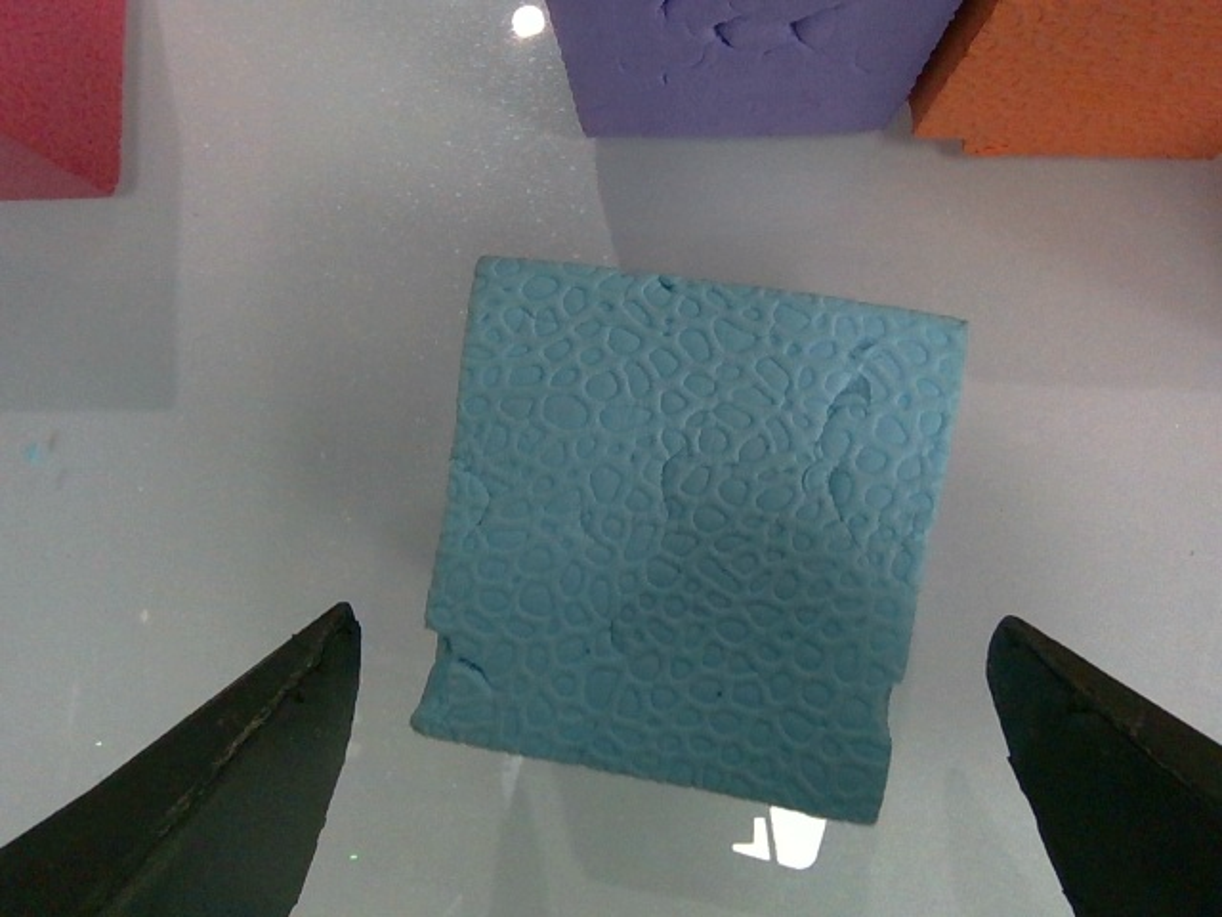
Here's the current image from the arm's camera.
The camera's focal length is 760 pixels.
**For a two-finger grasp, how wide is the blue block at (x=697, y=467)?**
That'd be about 5.6 cm.

